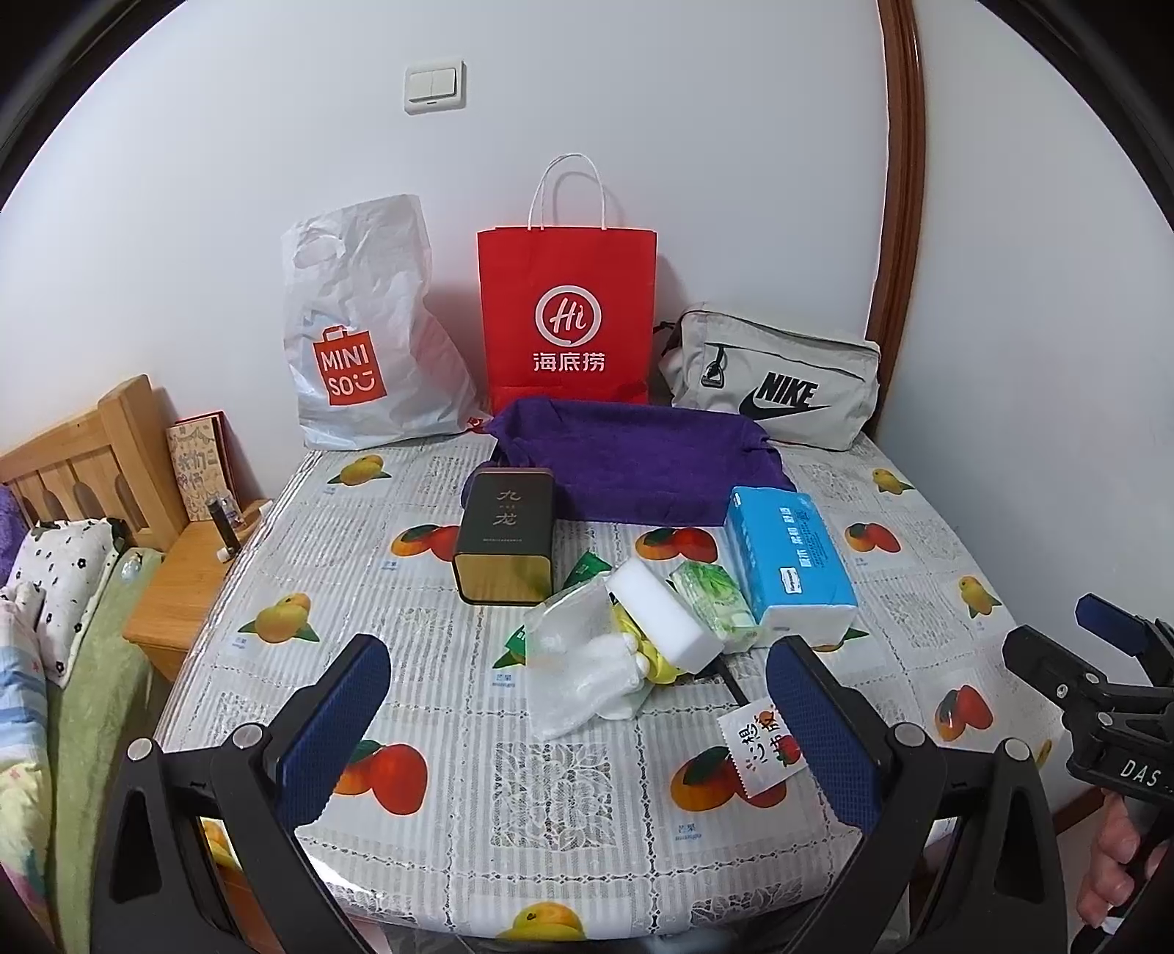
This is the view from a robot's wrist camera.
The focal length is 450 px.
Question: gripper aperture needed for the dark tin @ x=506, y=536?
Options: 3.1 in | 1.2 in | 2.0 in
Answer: 3.1 in

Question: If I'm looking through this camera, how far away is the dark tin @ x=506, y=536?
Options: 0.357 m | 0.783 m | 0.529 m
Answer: 0.357 m

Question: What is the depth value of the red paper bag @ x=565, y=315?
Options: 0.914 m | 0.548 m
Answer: 0.548 m

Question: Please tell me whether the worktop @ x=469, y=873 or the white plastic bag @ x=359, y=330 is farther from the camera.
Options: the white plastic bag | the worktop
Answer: the white plastic bag

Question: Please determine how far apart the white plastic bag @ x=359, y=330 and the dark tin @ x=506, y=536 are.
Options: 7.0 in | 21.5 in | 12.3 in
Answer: 12.3 in

